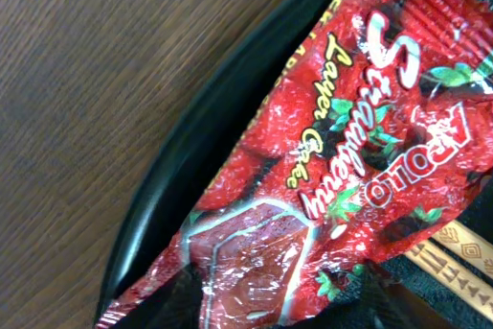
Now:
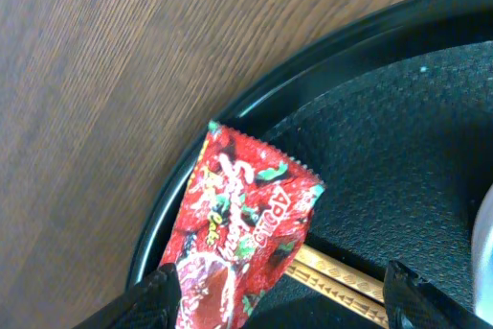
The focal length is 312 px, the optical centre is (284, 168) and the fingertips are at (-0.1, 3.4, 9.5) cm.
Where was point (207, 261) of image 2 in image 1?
[276, 214]
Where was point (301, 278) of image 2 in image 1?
[429, 264]
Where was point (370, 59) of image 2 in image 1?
out of view
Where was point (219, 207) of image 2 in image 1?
[327, 124]
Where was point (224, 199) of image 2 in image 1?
[342, 109]
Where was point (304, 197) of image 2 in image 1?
out of view
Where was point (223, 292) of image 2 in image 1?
[288, 265]
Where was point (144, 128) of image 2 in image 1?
out of view
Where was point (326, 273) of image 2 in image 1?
[477, 265]
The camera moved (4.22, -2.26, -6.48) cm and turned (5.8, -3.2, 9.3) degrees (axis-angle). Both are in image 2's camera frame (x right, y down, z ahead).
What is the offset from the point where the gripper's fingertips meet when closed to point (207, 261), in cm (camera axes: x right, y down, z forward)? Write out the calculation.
In image 1: (276, 214)
Lens distortion: small
With the camera's turn undone = (276, 214) rotated by (-5.8, 3.2, -9.3) degrees = (304, 246)
Disparity in x = 304 - 207 = 97 px
Pixels from centre = 304 - 284 = 20 px
Depth = (focal length * move right - pixels from centre * move ahead) / disparity = (312 * 4.22 - 20 * (-6.48)) / 97 = (1316.64 - (-129.6)) / 97 = 1446.24 / 97 = 14.9 cm
Right of the camera = (x - centre x) * depth / focal length = (207 - 284) * 14.9 / 312 = -3.7 cm
Down from the camera = (y - centre y) * depth / focal length = (261 - 168) * 14.9 / 312 = 4.4 cm
Offset = (right, down, depth) - fingertips = (-3.7, 4.4, 14.9) - (-0.1, 3.4, 9.5) = (-3.6, 1.0, 5.4) cm
If I closed now, would that point be between the fingertips? no
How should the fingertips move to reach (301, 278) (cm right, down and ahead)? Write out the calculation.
In image 1: (429, 264)
Lens distortion: small
With the camera's turn undone = (429, 264) rotated by (-5.8, 3.2, -9.3) degrees = (473, 275)
Disparity in x = 473 - 301 = 172 px
Pixels from centre = 473 - 284 = 189 px
Depth = (focal length * move right - pixels from centre * move ahead) / disparity = (312 * 4.22 - 189 * (-6.48)) / 172 = (1316.64 - (-1224.72)) / 172 = 2541.36 / 172 = 14.8 cm
Right of the camera = (x - centre x) * depth / focal length = (301 - 284) * 14.8 / 312 = 0.8 cm
Down from the camera = (y - centre y) * depth / focal length = (278 - 168) * 14.8 / 312 = 5.2 cm
Offset = (right, down, depth) - fingertips = (0.8, 5.2, 14.8) - (-0.1, 3.4, 9.5) = (0.9, 1.8, 5.3) cm
If I closed now, would that point be between the fingertips? no
